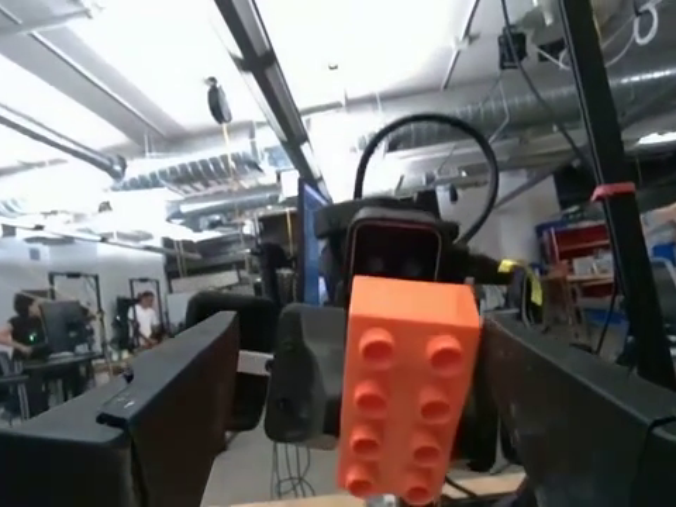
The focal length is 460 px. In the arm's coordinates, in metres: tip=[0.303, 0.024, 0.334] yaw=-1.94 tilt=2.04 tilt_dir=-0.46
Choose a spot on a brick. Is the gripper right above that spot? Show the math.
Brick: at (410, 386)
Where the gripper would land: (366, 337)
Gap right in the image ≈ 0.009 m
Gap up in the image ≈ 0.009 m, after correcting for the viewing angle (in raw pixels, the point is below the landing spot)
Image right, in the arm's axes = (cos(yaw), sin(yaw)) = (cos(-1.94), sin(-1.94)) = (-0.361, -0.933)
Image up, in the arm's axes = (-sin(yaw), cos(yaw)) = (0.933, -0.361)
Move = gap right · image right + gap up · image up = 0.009 · (-0.361, -0.933) + 0.009 · (0.933, -0.361) = (0.005, -0.012) m
Goal = tip + move = (0.303, 0.024) + (0.005, -0.012) = (0.308, 0.012) m
Length of the move = √(0.005² + (-0.012)²) = 0.013 m
Lined up (within 0.02 m)? 0.013 < 0.02, so yes
